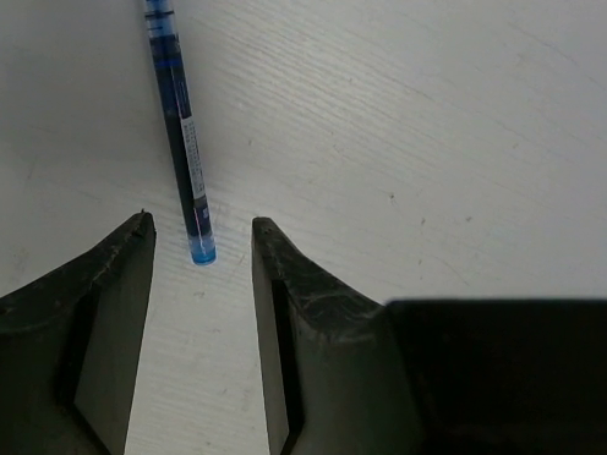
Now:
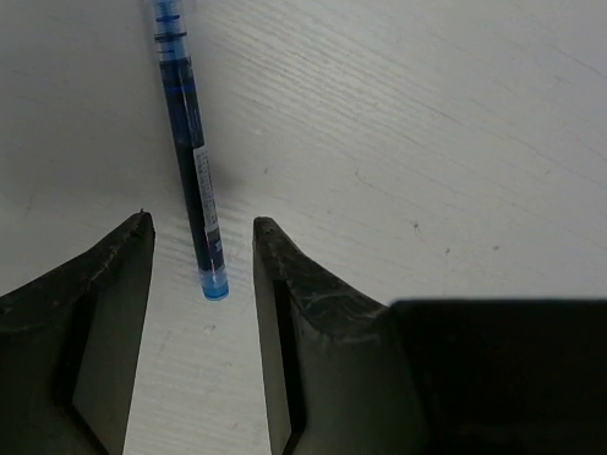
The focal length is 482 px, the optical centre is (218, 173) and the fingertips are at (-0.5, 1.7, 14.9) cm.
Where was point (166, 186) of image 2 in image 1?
[157, 156]
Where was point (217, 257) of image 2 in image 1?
[204, 223]
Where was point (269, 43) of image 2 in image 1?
[251, 22]
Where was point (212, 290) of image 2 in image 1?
[200, 255]
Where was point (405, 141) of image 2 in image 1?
[380, 115]
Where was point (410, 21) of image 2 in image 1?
[381, 2]
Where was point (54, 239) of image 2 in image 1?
[52, 206]
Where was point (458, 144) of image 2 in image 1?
[430, 119]
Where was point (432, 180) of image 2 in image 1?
[406, 153]
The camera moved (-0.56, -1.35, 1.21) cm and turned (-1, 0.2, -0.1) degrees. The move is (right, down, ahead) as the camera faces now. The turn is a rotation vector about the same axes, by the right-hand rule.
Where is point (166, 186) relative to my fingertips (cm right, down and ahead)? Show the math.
Same point in image 1: (157, 156)
Lens distortion: small
Corrected for the turn = (157, 156) rotated by (1, -0.2, 0.1) degrees = (155, 147)
Disparity in y = 147 - 186 = -39 px
Pixels from centre = 147 - 173 = -26 px
Depth = (focal length * move down - pixels from centre * move ahead) / disparity = (482 * (-1.35) - (-26) * 1.21) / (-39) = (-650.7 - (-31.46)) / (-39) = -619.24 / (-39) = 15.9 cm
Right of the camera = (x - centre x) * depth / focal length = (166 - 218) * 15.9 / 482 = -1.7 cm
Down from the camera = (y - centre y) * depth / focal length = (186 - 173) * 15.9 / 482 = 0.4 cm
From the fingertips = (right, down, depth) - fingertips = (-1.7, 0.4, 15.9) - (-0.5, 1.7, 14.9) = (-1.2, -1.3, 1.0) cm
Would closing now pinch that exact spot? no
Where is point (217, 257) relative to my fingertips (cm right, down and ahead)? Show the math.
Same point in image 1: (204, 223)
Lens distortion: small
Corrected for the turn = (204, 223) rotated by (1, -0.2, 0.1) degrees = (202, 214)
Disparity in y = 214 - 257 = -43 px
Pixels from centre = 214 - 173 = 41 px
Depth = (focal length * move down - pixels from centre * move ahead) / disparity = (482 * (-1.35) - 41 * 1.21) / (-43) = (-650.7 - 49.61) / (-43) = -700.31 / (-43) = 16.3 cm
Right of the camera = (x - centre x) * depth / focal length = (217 - 218) * 16.3 / 482 = 0.0 cm
Down from the camera = (y - centre y) * depth / focal length = (257 - 173) * 16.3 / 482 = 2.8 cm
From the fingertips = (right, down, depth) - fingertips = (0.0, 2.8, 16.3) - (-0.5, 1.7, 14.9) = (0.5, 1.1, 1.4) cm
Would closing now pinch that exact spot? maybe
